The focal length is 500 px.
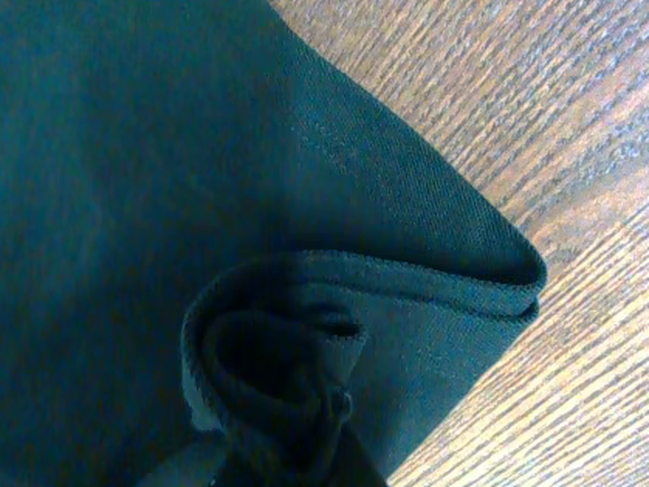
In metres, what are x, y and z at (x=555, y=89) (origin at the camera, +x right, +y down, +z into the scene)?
(0.054, -0.036, 0.122)

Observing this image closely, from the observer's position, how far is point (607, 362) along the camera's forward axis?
4.95 inches

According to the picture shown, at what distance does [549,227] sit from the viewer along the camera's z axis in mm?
127

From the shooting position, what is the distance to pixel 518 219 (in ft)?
0.427

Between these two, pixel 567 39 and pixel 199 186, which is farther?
pixel 199 186

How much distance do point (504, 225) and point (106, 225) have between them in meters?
0.135

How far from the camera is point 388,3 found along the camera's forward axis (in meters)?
0.136

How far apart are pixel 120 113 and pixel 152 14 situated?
34 mm

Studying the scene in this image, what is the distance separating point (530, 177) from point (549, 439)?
69 millimetres

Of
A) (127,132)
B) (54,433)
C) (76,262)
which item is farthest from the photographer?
(54,433)

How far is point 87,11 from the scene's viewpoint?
0.166m

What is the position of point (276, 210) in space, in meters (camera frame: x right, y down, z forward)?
(-0.015, -0.010, 0.149)

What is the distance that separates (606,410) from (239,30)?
0.466ft

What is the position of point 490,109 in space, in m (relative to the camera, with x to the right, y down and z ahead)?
(0.041, -0.034, 0.129)

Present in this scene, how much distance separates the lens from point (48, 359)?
21.2cm

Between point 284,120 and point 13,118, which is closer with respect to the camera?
point 284,120

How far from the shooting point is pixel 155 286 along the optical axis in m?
0.176

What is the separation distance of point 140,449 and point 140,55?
0.484ft

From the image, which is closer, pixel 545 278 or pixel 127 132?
pixel 545 278

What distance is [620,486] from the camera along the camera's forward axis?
12.8 cm

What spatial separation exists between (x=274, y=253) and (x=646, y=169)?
96 mm

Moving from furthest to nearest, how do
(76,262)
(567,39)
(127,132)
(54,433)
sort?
(54,433) → (76,262) → (127,132) → (567,39)

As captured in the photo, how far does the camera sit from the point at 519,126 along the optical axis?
0.127 m
